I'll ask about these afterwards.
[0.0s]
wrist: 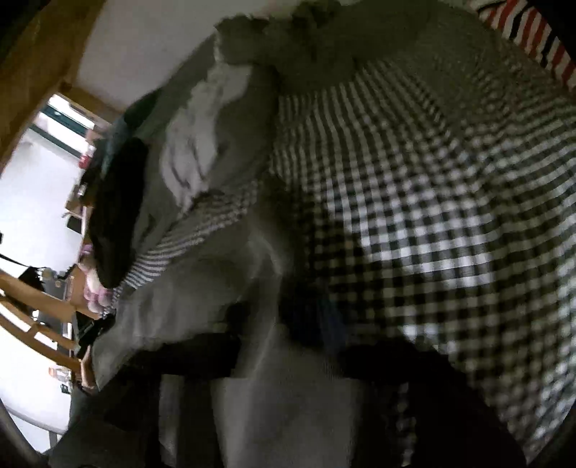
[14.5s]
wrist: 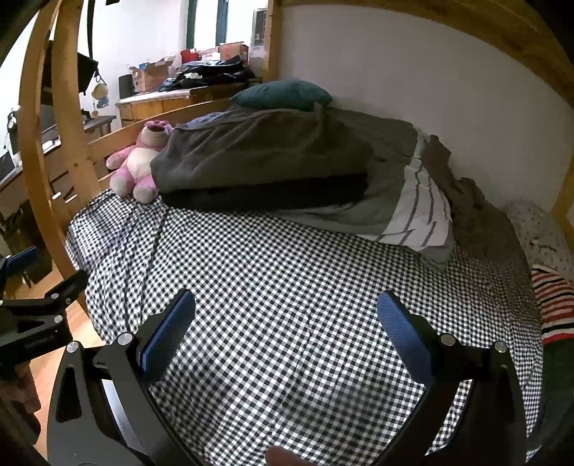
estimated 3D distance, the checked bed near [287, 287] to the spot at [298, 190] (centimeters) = 20.2
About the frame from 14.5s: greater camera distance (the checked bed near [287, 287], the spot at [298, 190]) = spot at [298, 190]
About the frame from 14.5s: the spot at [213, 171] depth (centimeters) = 45.8
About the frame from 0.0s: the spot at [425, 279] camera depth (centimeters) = 13.5
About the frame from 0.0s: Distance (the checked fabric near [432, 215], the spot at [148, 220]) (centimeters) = 58.3
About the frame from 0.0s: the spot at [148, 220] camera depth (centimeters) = 48.8
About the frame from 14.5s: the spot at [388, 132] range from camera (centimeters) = 80.9
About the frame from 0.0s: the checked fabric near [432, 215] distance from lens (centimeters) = 14.5
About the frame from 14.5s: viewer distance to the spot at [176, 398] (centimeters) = 22.7
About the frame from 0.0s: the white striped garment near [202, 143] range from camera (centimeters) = 33.0
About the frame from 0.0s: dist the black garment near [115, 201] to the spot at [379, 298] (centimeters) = 66.7
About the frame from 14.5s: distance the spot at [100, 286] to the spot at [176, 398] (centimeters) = 27.7
